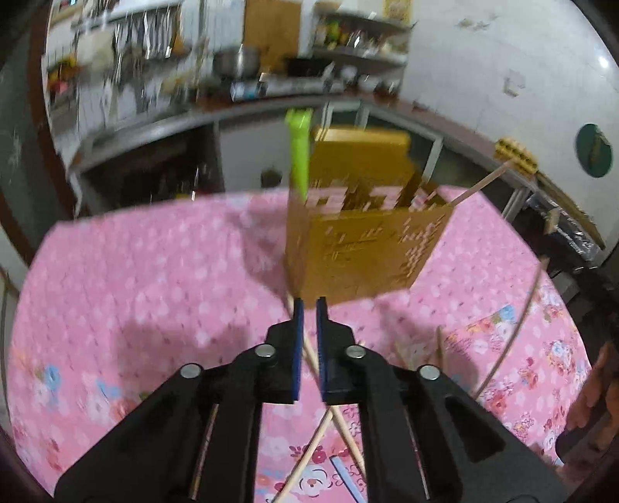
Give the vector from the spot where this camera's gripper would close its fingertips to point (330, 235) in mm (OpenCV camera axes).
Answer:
(16, -43, 49)

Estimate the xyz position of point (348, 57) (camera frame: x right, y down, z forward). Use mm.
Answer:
(311, -1507, 1446)

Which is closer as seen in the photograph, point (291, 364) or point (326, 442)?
point (291, 364)

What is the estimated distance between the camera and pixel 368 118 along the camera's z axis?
4.119 ft

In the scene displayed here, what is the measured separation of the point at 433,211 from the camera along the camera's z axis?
194 mm

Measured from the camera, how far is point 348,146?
0.687 ft

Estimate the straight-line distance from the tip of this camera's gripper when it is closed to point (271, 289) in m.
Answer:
0.143

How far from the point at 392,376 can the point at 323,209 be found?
0.205m

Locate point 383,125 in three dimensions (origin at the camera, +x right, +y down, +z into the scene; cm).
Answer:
(42.5, -69.8, 121.2)

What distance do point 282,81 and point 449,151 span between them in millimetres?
892

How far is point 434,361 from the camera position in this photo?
0.218 meters

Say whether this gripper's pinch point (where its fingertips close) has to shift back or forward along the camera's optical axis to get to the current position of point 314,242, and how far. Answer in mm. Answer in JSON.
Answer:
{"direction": "forward", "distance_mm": 50}

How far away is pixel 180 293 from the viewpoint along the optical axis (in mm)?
244

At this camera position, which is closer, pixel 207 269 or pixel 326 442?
pixel 326 442

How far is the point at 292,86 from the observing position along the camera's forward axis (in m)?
0.962

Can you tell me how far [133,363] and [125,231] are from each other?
0.710 feet

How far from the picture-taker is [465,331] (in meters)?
0.245

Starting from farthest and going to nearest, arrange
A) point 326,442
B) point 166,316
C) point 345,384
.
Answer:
point 166,316
point 326,442
point 345,384

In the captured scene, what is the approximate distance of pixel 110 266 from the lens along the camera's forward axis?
0.817ft

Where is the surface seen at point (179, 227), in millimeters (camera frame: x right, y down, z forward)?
(-192, -29, 315)

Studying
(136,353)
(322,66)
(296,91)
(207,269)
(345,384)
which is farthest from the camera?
(322,66)

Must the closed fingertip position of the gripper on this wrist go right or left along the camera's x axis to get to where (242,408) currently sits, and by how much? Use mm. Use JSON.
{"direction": "left", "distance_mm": 19}

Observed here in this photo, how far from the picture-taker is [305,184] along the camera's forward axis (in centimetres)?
20.2

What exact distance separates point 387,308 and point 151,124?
0.996 m

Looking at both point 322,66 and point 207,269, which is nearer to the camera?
point 207,269

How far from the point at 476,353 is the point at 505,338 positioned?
71 mm

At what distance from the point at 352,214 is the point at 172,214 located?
29.7 cm
